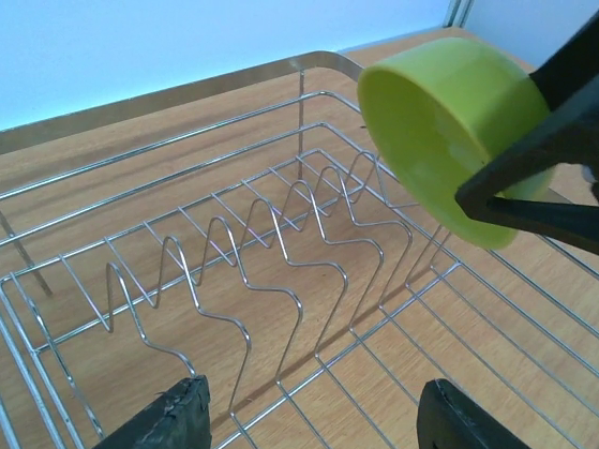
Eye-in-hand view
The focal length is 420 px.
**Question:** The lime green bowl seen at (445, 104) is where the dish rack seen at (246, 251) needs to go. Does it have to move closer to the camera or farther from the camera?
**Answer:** Closer.

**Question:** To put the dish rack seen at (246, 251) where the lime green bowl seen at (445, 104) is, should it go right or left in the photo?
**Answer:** Right.

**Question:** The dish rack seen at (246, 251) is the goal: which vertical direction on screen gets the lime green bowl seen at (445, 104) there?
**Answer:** Down.

